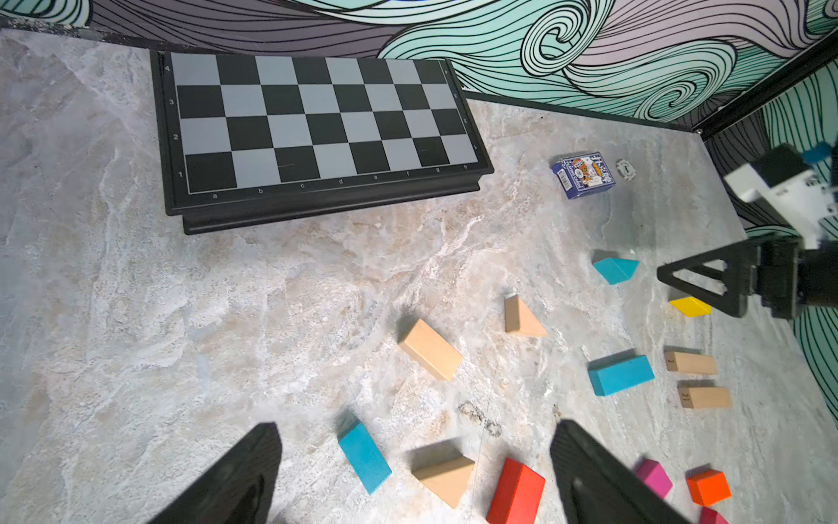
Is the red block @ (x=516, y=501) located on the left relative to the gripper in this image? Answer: No.
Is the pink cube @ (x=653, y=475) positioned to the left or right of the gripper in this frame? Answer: Easy: right.
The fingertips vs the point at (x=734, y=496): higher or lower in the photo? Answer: In the photo, the fingertips appear higher than the point at (x=734, y=496).
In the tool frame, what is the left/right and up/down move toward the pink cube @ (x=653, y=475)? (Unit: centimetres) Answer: You'd move 27.6 centimetres right and 26.3 centimetres down.
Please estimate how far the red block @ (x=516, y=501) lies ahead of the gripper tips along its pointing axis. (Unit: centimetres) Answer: The red block @ (x=516, y=501): 9.1 centimetres.
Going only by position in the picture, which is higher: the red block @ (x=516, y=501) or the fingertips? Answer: The fingertips are higher in the picture.
